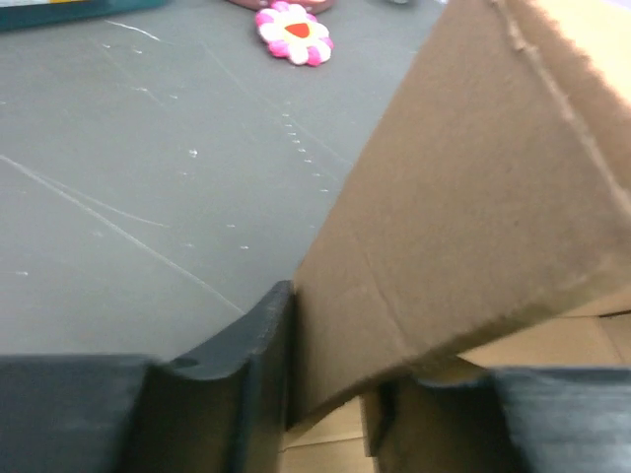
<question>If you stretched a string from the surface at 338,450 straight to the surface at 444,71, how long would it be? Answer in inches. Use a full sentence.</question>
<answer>The direct distance between the surface at 338,450 and the surface at 444,71 works out to 6.9 in.</answer>
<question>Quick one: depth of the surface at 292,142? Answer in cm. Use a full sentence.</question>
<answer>The camera is separated from the surface at 292,142 by 29.1 cm.</answer>
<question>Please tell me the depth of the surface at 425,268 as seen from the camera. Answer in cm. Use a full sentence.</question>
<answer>From the lens, the surface at 425,268 is about 6.9 cm away.</answer>
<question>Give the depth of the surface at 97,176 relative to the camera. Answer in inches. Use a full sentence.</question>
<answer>The surface at 97,176 is at a depth of 8.8 in.</answer>
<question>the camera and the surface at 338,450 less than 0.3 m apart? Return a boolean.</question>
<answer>True</answer>
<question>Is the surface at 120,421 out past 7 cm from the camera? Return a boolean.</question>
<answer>False</answer>
